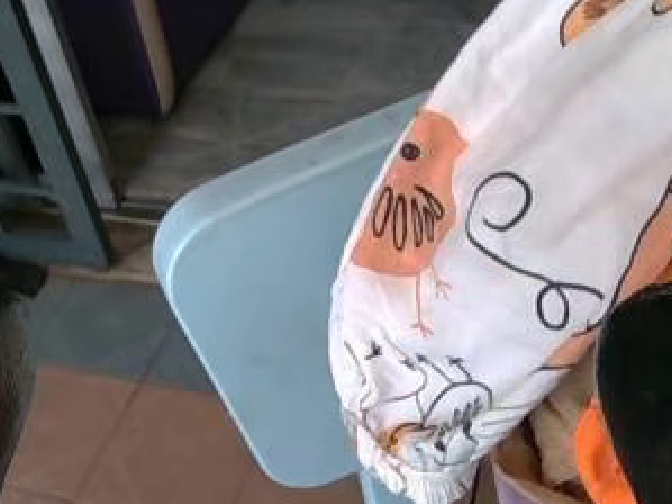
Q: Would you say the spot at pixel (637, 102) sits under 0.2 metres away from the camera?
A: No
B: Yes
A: A
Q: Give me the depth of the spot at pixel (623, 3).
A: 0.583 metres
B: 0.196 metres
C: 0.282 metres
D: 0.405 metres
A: C
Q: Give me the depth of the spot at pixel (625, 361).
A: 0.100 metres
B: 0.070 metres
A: A
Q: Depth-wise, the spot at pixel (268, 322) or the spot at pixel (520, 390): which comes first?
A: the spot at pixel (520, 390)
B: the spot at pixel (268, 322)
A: A
